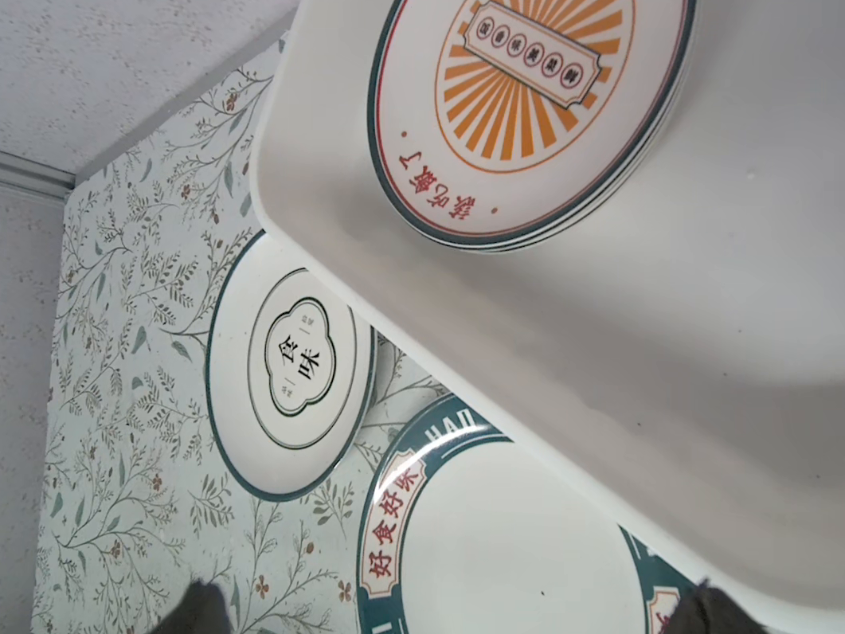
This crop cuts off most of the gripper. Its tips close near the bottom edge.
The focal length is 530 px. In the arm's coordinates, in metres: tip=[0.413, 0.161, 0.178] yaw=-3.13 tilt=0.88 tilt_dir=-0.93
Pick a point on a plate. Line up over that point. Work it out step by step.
Plate: at (287, 349)
Where the gripper would land: (629, 547)
Gap right in the image ≈ -0.265 m
Gap up in the image ≈ 0.090 m
Image right, in the arm's axes = (cos(yaw), sin(yaw)) = (cos(-3.13), sin(-3.13)) = (-1.000, -0.012)
Image up, in the arm's axes = (-sin(yaw), cos(yaw)) = (0.012, -1.000)
Move = gap right × image right + gap up × image up = -0.265 × (-1.000, -0.012) + 0.090 × (0.012, -1.000) = (0.266, -0.087) m
New position = tip + move = (0.413, 0.161) + (0.266, -0.087) = (0.679, 0.074) m
Length of the move = √(0.266² + (-0.087)²) = 0.280 m
Lined up already (within 0.02 m)? 0.280 ≥ 0.02, so no
